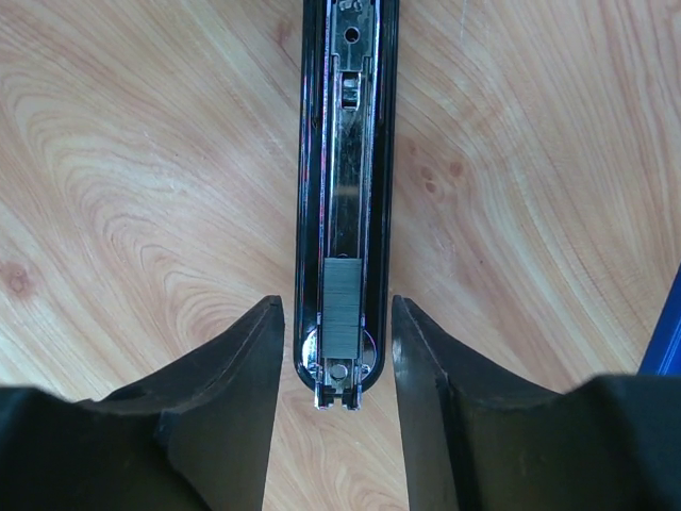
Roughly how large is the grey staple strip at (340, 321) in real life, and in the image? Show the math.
Real size ≈ 3.4 cm
Endpoints: (339, 358), (343, 259)
Size in the image = sqrt((343 - 339)^2 + (358 - 259)^2) = 99 px
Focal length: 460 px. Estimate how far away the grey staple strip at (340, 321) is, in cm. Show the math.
Distance = focal length * real size / size in the image = 460 * 3.4 / 99 = 15.8 cm
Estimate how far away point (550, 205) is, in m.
0.173
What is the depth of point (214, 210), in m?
0.173
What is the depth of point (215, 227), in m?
0.175
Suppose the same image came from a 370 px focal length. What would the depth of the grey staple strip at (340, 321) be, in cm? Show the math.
Distance = focal length * real size / size in the image = 370 * 3.4 / 99 = 12.7 cm
